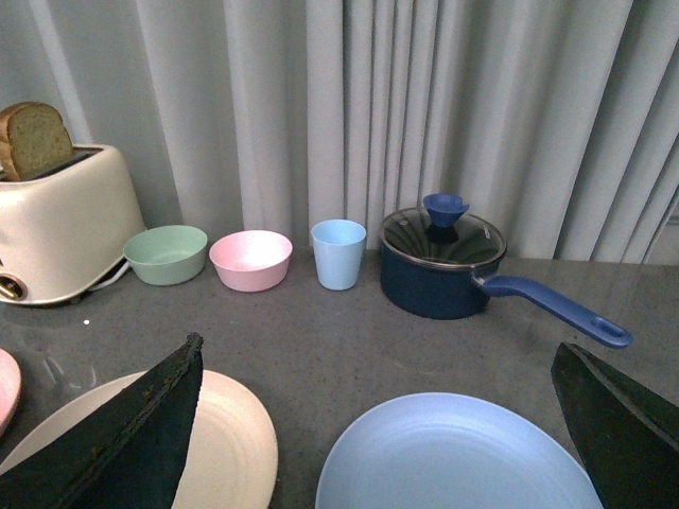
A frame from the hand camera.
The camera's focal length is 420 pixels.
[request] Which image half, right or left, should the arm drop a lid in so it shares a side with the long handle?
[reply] Right.
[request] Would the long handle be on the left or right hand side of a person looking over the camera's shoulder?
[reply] Right.
